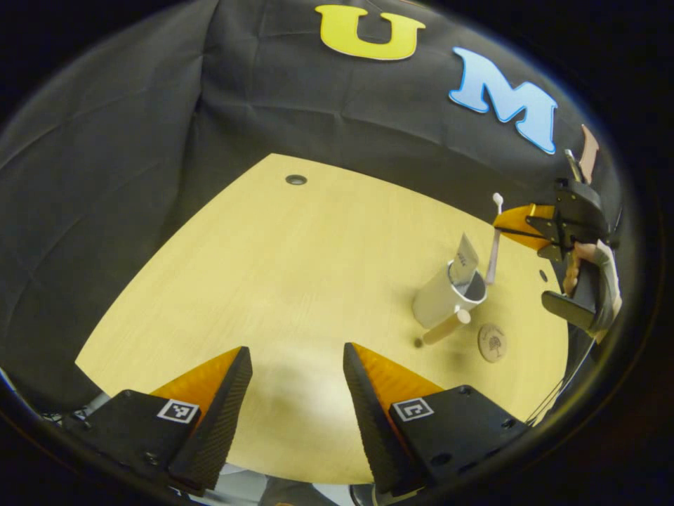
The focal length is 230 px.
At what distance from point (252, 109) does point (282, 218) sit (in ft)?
1.566

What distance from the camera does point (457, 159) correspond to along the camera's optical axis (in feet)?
1.882

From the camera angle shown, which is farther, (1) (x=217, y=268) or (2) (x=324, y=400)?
(1) (x=217, y=268)

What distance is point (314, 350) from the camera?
30.5cm

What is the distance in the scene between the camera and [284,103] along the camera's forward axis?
53.9 cm

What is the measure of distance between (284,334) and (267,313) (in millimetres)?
48

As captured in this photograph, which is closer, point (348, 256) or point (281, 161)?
point (348, 256)

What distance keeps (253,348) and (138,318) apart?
0.207 meters

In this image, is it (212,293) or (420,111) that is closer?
(212,293)

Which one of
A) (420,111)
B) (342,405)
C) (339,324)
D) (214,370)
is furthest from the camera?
(420,111)

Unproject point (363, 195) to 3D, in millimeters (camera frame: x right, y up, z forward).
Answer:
(77, 180, 608)

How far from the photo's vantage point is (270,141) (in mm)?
643

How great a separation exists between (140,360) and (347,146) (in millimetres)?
771

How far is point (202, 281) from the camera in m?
0.332

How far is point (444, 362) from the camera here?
33.5 centimetres

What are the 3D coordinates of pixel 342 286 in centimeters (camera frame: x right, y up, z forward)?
(1.0, -6.8, 40.2)

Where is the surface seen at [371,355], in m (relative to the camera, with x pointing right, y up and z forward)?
(0.024, -0.072, 0.128)

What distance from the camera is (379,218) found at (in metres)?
0.558

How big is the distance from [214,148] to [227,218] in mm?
486

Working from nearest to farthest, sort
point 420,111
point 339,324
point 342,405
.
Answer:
point 342,405
point 339,324
point 420,111

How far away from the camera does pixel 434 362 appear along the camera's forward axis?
0.332 m

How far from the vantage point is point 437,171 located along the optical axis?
623 mm

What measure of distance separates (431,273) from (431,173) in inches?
14.94
